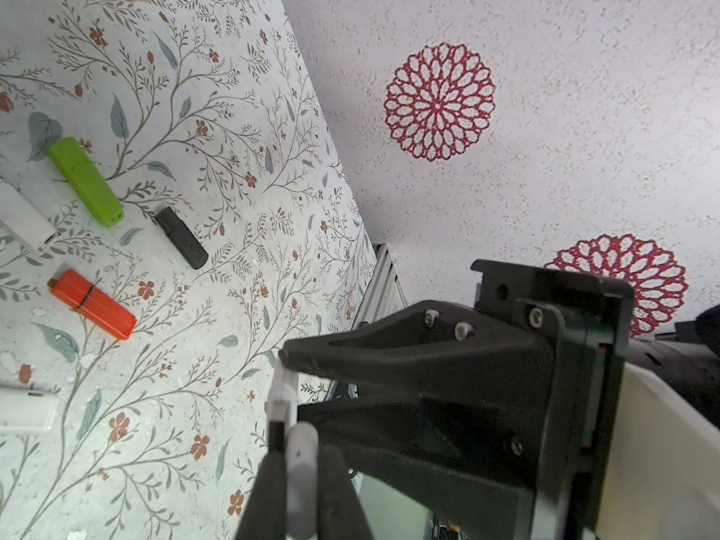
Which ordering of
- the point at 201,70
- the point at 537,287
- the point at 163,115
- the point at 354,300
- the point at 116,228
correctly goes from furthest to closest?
the point at 354,300 → the point at 201,70 → the point at 163,115 → the point at 116,228 → the point at 537,287

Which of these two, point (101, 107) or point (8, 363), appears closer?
point (8, 363)

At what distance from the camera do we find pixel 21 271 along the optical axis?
0.200 metres

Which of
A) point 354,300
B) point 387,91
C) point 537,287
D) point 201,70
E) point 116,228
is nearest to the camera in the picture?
point 537,287

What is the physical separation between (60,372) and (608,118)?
74.4cm

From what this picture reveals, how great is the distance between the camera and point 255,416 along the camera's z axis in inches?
14.13

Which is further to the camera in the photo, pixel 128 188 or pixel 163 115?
pixel 163 115

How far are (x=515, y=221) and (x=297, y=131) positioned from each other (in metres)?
0.436

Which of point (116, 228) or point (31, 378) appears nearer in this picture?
point (31, 378)

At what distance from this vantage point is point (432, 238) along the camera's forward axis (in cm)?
78.6

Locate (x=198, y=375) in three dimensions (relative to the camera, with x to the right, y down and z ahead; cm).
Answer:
(-13.8, 8.3, 30.6)

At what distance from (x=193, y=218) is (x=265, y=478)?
29.6 centimetres

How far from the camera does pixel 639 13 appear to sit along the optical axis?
553 millimetres

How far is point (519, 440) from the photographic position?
13.3cm

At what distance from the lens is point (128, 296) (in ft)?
0.852

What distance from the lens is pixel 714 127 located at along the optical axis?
609 millimetres

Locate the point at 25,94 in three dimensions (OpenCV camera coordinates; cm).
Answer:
(-21.6, -10.6, 21.4)

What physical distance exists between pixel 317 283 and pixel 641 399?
0.417 metres

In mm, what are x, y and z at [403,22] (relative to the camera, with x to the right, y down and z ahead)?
(65, -367, 601)

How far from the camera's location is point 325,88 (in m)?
0.669

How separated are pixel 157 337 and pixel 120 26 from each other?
24.5cm

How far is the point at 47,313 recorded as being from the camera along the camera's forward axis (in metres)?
0.210

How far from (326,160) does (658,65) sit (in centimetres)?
48.0
